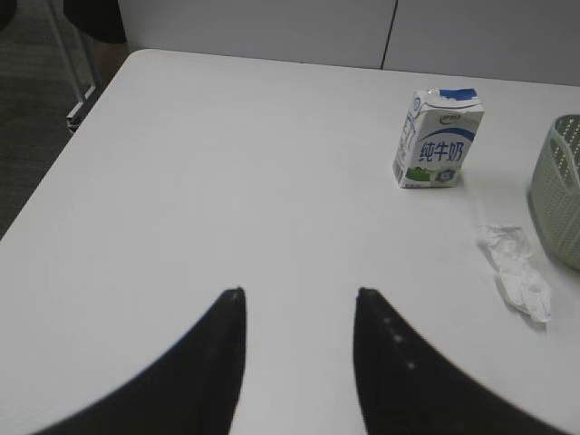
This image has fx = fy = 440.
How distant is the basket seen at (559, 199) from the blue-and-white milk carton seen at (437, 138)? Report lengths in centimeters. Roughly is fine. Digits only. 13
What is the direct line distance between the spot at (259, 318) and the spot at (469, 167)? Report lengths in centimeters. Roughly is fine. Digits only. 33
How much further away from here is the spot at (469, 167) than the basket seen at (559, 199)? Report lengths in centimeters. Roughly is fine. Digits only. 13
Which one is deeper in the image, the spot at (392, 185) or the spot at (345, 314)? spot at (392, 185)
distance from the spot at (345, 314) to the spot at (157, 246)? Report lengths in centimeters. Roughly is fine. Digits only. 20
